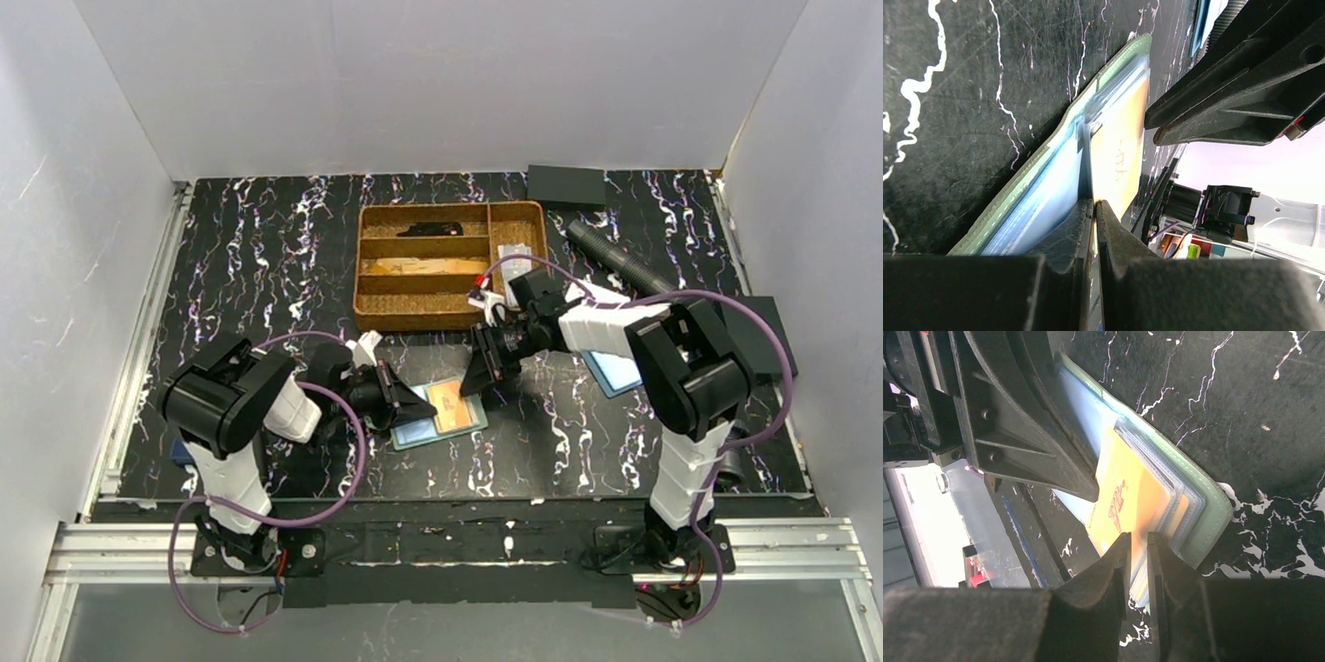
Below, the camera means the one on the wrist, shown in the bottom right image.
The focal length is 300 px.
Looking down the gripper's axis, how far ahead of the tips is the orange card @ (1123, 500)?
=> 0.024 m.
